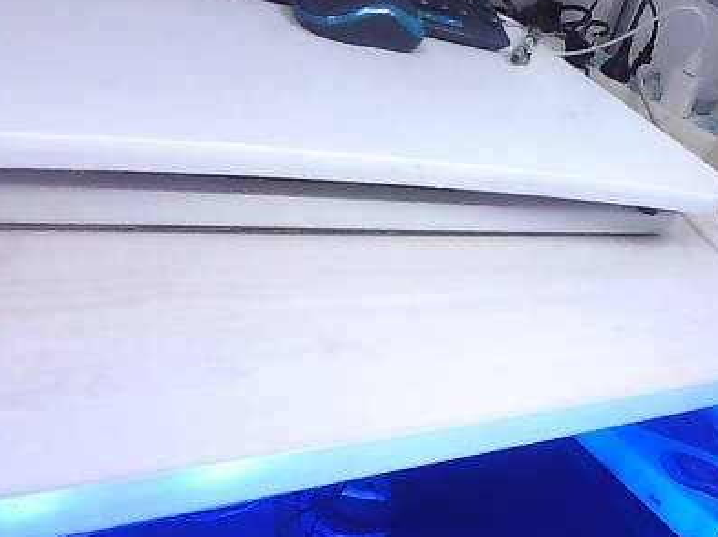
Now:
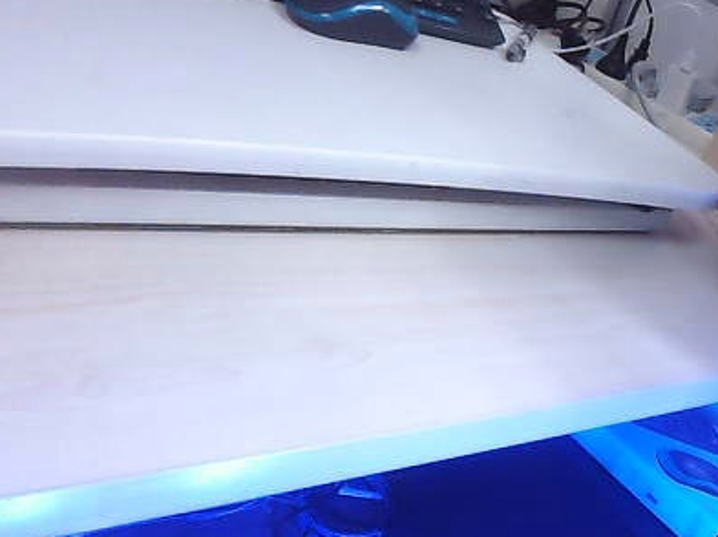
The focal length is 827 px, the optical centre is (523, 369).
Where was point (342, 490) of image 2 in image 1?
[345, 491]
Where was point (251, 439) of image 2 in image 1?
[256, 439]
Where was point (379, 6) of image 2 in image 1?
[385, 9]
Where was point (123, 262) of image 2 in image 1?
[130, 263]
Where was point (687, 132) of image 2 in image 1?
[691, 134]
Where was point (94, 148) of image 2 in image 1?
[101, 150]
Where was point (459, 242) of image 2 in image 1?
[463, 243]
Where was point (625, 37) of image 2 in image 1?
[630, 40]
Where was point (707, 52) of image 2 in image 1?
[712, 54]
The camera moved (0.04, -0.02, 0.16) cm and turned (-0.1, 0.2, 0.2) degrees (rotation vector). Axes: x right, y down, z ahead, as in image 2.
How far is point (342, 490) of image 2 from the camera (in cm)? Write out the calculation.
In image 1: (345, 491)
Lens distortion: small
Without the rotation = (345, 491) rotated by (0.1, -0.2, -0.2) degrees = (342, 490)
Disparity in x = 342 - 342 = 0 px, too small to triangulate
Depth by eye ≈ 117.1 cm
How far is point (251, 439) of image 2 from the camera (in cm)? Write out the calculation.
In image 1: (256, 439)
Lens distortion: small
Without the rotation = (256, 439) rotated by (0.1, -0.2, -0.2) degrees = (253, 439)
Disparity in x = 253 - 251 = 2 px, too small to triangulate
Depth by eye ≈ 33.5 cm
